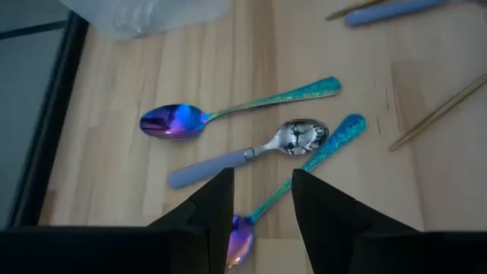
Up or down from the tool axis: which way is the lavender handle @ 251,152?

down

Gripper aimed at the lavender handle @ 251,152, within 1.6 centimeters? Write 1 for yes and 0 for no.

0

